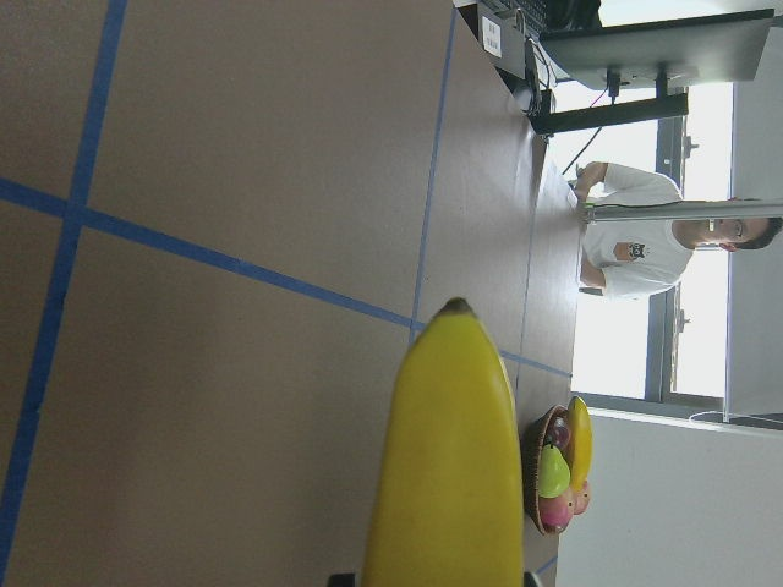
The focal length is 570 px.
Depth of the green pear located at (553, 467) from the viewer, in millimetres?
About 942 millimetres
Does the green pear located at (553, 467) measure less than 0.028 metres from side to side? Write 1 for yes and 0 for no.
0
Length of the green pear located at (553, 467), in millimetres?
About 82 millimetres
